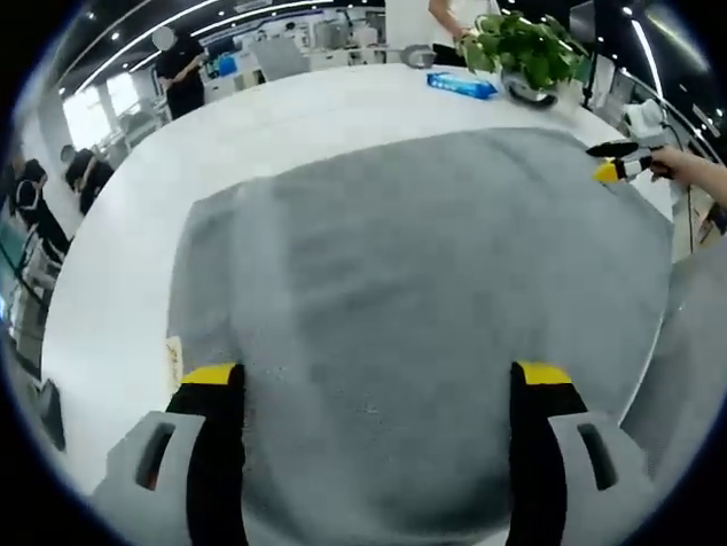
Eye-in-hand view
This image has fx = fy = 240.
Query: What's the camera depth reading for the spot at (188, 264), in centimeters?
Result: roughly 16.6 cm
Query: At what distance from the camera does the spot at (474, 76) appear, in centimeters?
Result: roughly 44.9 cm
Query: How far is the spot at (541, 338) from me, looking through this camera, in centimeters?
Result: roughly 11.6 cm
Query: How much distance lies between the spot at (541, 338) and the spot at (188, 264), point to point, in centimeters?
Result: roughly 26.5 cm
Query: The spot at (459, 321) further away than the spot at (368, 412)? Write 1 for yes and 0 for no.
Result: 1
Query: Measure the straight-line distance from the spot at (368, 412) to the spot at (459, 321). In centimeters, please.
Result: roughly 7.0 cm
Query: Of the two, the spot at (279, 133) and the spot at (453, 340), which one is farther back?
Result: the spot at (279, 133)
Query: Tell me how far it is between the spot at (279, 133) and the spot at (453, 340). In centimeters, please.
Result: roughly 34.4 cm
